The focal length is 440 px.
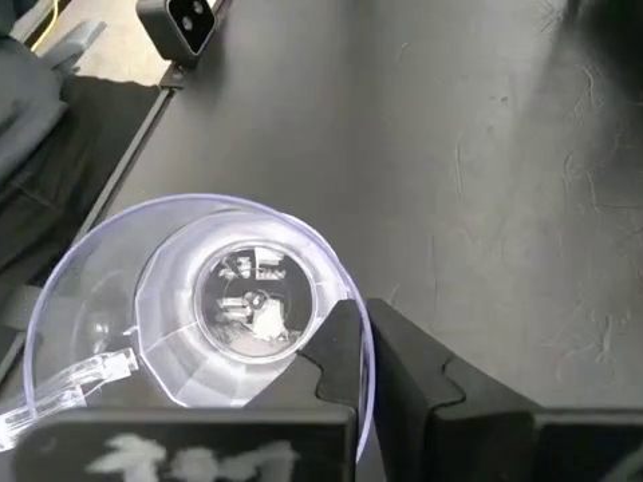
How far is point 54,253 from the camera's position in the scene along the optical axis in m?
0.581

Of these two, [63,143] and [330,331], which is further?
[63,143]

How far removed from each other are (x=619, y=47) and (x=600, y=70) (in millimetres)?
23

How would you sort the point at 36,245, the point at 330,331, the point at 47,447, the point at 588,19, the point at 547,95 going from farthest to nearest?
the point at 36,245
the point at 588,19
the point at 547,95
the point at 330,331
the point at 47,447

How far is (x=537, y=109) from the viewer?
10.23 inches

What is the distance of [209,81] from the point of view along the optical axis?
0.314m

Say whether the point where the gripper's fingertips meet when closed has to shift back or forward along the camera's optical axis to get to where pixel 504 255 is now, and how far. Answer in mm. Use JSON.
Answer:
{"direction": "forward", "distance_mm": 112}

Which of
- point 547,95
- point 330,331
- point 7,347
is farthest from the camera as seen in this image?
point 7,347

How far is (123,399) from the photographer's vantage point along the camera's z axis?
0.128 meters

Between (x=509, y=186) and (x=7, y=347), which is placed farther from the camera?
(x=7, y=347)

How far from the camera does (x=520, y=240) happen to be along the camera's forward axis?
0.733 feet

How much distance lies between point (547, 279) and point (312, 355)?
0.178 m

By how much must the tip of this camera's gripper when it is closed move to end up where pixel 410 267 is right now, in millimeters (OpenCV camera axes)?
(37, -6, 117)

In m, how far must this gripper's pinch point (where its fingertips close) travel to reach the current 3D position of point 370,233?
0.133

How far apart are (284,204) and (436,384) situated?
20.1 cm

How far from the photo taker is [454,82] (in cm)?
27.9

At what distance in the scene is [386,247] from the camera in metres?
0.233

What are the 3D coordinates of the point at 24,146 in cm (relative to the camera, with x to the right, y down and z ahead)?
(-41.1, -13.1, 59.1)

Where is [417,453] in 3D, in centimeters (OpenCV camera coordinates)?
(1.4, 3.2, 6.5)

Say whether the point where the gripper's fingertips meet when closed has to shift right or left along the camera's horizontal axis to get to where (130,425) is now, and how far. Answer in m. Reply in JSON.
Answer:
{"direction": "left", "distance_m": 0.024}

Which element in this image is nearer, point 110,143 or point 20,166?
point 20,166

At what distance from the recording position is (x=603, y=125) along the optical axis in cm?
24.7

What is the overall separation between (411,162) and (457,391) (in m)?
0.209

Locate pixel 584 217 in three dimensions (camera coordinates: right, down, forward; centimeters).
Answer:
(13.6, -1.2, 22.4)

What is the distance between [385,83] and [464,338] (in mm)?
173

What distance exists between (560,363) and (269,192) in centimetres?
17.5

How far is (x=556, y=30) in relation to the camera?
28.7 cm
